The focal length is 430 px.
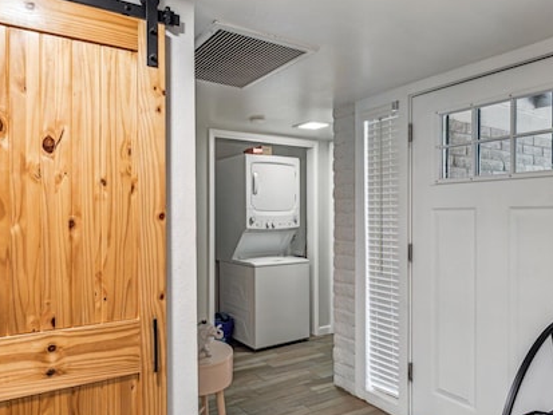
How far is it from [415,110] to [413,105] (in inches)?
1.7

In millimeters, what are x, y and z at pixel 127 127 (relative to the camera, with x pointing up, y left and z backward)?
(277, 518, -1441)

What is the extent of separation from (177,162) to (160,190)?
17 centimetres

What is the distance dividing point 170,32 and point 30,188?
2.60 ft

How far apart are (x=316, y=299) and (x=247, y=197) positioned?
1426 mm

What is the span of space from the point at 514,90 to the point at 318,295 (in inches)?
115

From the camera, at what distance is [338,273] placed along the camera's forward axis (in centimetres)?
343

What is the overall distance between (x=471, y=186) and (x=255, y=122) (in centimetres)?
201

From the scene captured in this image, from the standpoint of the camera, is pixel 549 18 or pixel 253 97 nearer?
pixel 549 18

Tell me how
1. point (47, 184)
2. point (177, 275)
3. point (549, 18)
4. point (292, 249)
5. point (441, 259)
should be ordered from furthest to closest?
point (292, 249)
point (441, 259)
point (549, 18)
point (177, 275)
point (47, 184)

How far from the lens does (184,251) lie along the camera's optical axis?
1.62 metres

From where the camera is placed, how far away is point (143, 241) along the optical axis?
57.4 inches

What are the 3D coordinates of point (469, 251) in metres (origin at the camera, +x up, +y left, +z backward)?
(-0.25, -1.07, -2.54)

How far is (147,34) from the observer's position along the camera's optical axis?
4.91 ft

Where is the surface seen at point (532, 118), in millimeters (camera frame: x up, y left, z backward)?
(440, -1259, -2328)

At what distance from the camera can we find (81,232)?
1.34m

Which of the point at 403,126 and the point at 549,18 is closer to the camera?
the point at 549,18

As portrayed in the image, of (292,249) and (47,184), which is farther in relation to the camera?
(292,249)

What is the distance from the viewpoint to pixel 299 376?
3.58m

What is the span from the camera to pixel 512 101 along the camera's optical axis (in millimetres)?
2399

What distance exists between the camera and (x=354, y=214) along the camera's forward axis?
328cm

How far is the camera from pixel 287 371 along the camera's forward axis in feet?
12.1

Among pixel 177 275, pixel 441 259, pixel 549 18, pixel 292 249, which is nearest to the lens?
pixel 177 275
